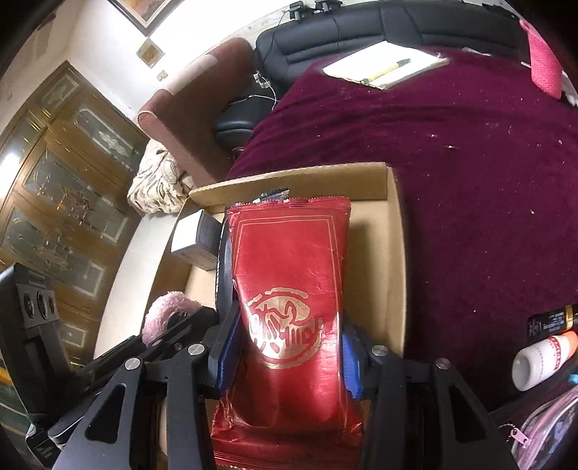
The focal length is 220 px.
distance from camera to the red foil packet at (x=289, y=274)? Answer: I'd estimate 10.7 centimeters.
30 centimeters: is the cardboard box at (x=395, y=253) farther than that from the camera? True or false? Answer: false
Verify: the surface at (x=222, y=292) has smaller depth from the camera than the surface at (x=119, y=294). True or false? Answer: true
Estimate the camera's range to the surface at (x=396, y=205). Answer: Depth: 12.0 centimeters.
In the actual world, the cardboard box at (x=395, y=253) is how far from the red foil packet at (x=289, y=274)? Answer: Close to 6.6 centimeters.
